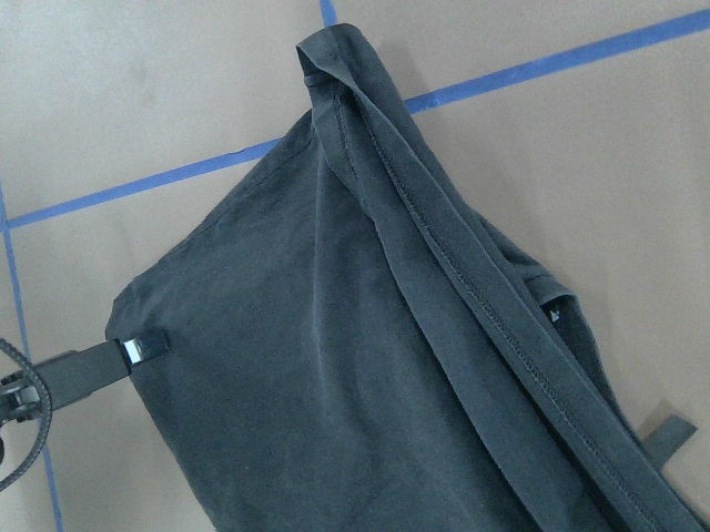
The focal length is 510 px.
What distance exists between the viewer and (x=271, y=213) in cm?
36.7

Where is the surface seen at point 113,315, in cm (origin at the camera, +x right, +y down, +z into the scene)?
(-21.3, 4.5, 45.1)

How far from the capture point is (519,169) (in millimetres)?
303

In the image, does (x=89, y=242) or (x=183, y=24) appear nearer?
(x=183, y=24)

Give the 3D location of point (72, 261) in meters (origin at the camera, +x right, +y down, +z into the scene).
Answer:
(-0.264, -0.003, 0.477)

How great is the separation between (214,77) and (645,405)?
362 millimetres

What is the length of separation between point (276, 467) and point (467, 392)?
16.8cm

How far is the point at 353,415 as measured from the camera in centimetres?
35.5

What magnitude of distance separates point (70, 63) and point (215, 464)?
370 millimetres

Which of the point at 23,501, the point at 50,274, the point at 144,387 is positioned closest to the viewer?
the point at 144,387

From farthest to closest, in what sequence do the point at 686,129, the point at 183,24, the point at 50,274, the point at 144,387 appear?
the point at 50,274 > the point at 144,387 > the point at 183,24 > the point at 686,129

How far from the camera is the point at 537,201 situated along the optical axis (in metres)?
0.301

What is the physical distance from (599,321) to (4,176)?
54.7cm

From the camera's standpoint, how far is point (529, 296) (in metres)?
0.294

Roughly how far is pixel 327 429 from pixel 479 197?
192 mm

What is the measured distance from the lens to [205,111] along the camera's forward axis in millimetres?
394

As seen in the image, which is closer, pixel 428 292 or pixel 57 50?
pixel 428 292

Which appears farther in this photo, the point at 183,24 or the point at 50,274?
the point at 50,274

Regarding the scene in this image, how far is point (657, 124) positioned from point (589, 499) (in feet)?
0.699

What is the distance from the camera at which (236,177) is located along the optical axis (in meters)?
0.388

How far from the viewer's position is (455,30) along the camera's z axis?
312 mm

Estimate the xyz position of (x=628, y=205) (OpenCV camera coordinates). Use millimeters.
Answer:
(150, -32, 283)

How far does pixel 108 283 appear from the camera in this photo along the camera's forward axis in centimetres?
45.9
